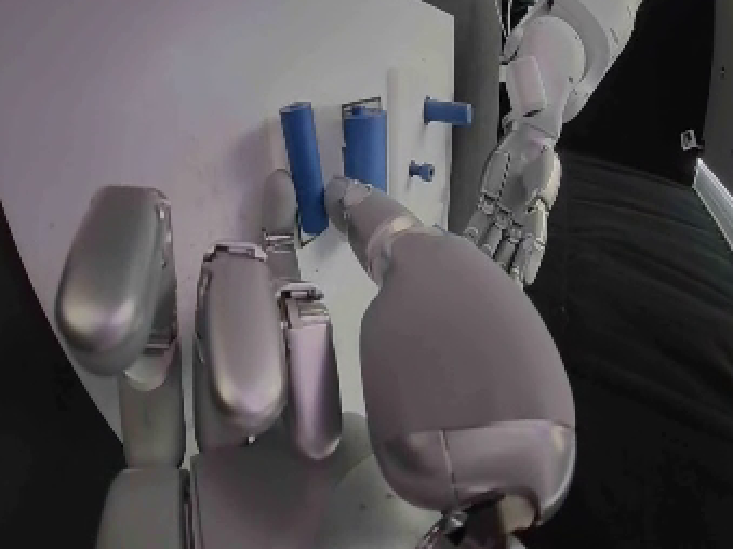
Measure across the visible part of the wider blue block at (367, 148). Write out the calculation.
Physical span ≈ 2.4 cm
Edge pixels: (344, 148), (385, 148)
Apparent span = 385 - 344 = 41 px
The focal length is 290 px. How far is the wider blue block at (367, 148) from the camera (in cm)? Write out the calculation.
Distance from the camera = focal length · physical span / apparent span = 290 · 2.4 / 41 = 17.0 cm
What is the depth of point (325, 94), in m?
0.17
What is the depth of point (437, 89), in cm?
29.2
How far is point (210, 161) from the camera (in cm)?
12.3
